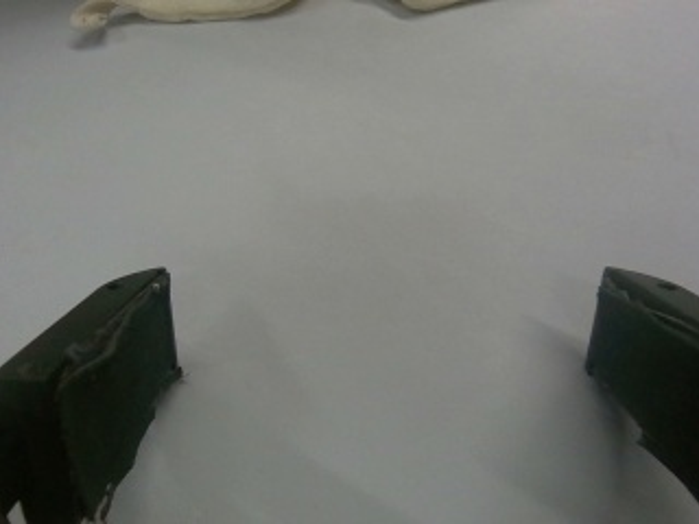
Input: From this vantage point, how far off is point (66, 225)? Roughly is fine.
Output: 5 inches
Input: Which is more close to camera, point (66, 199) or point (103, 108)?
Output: Point (66, 199)
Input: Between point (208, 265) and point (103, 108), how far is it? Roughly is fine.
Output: 3 inches
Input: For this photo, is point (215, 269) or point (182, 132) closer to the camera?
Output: Point (215, 269)
